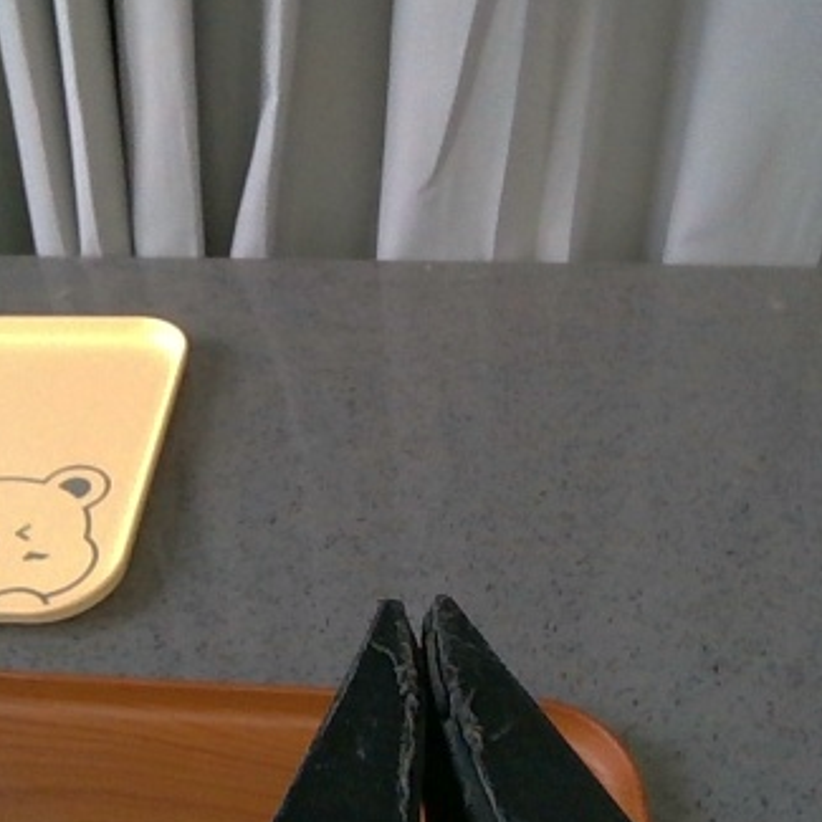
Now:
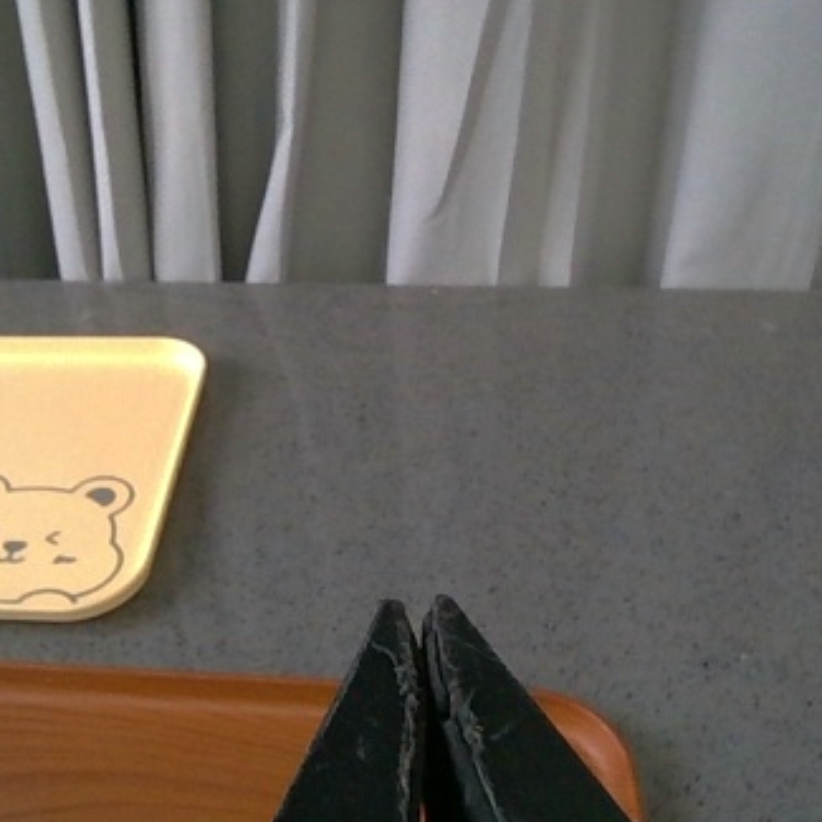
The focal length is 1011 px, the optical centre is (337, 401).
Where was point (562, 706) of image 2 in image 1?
[565, 715]
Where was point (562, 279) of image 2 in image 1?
[561, 254]
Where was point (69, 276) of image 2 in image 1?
[45, 252]
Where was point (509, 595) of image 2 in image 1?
[507, 593]
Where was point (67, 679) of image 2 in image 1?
[36, 687]
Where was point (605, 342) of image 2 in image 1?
[606, 321]
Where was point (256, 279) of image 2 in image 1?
[241, 254]
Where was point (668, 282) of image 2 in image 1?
[672, 257]
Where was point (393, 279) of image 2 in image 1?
[384, 254]
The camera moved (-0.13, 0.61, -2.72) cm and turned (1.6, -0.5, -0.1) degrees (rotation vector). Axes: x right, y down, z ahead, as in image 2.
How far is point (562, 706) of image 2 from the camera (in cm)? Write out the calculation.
Match in image 1: (565, 715)
Lens distortion: small
Without the rotation = (565, 715) rotated by (-1.6, 0.5, 0.1) degrees = (576, 747)
Disparity in y = 747 - 706 = 41 px
Pixels from centre = 747 - 401 = 346 px
Depth = (focal length * move down - pixels from centre * move ahead) / disparity = (1011 * 0.61 - 346 * (-2.72)) / 41 = (616.71 - (-941.12)) / 41 = 1557.83 / 41 = 38.0 cm
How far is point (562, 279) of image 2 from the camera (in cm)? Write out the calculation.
Match in image 1: (561, 254)
Lens distortion: small
Without the rotation = (561, 254) rotated by (-1.6, 0.5, 0.1) degrees = (570, 283)
Disparity in x = 570 - 562 = 8 px, too small to triangulate
Depth: about 66.9 cm
